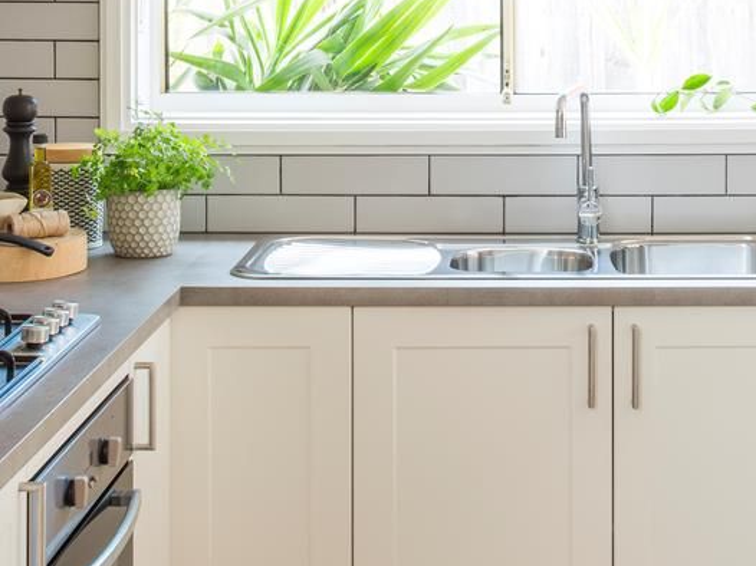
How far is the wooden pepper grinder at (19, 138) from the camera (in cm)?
289.3
